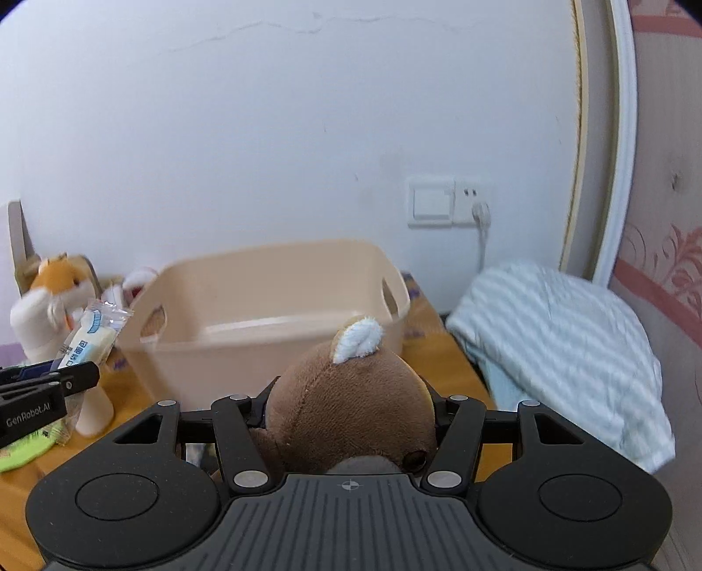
The container near column 272, row 316 lies at roughly 468 mm from the camera.
Measured from the camera, the farther of the striped cloth near column 561, row 352 and the spot at pixel column 366, row 180 is the spot at pixel column 366, row 180.
The estimated depth of the brown plush toy near column 351, row 409 from the camera is 83 mm.
In camera coordinates, the spot at pixel column 298, row 446 has a depth of 81 mm.
Between the spot at pixel column 185, row 324 and the spot at pixel column 262, row 380, the one that lies farther from the camera is the spot at pixel column 185, row 324.
